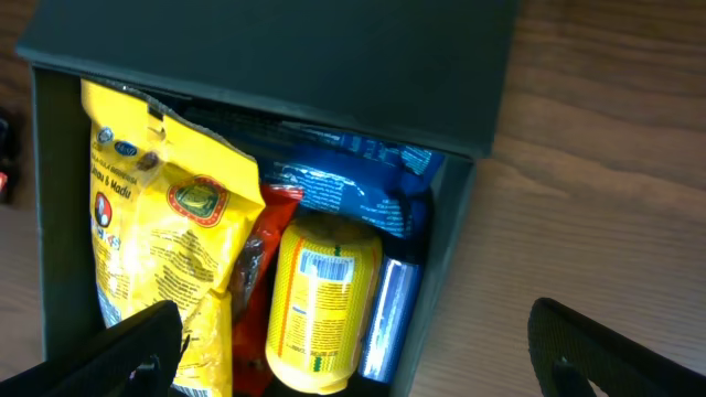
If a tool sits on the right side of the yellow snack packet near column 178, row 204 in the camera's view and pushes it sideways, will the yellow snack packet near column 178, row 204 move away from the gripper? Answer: yes
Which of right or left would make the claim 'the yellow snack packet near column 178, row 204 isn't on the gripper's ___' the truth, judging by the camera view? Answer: right
